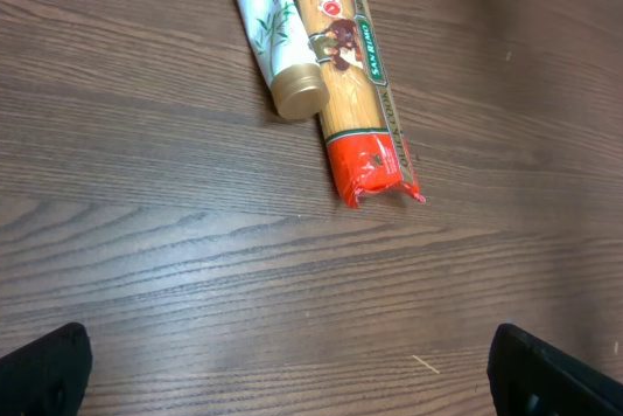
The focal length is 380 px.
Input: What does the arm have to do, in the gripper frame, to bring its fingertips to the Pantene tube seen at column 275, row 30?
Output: left: 0.007 meters, then up: 0.068 meters, then forward: 0.298 meters
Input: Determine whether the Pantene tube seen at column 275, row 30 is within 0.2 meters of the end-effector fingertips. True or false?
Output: false
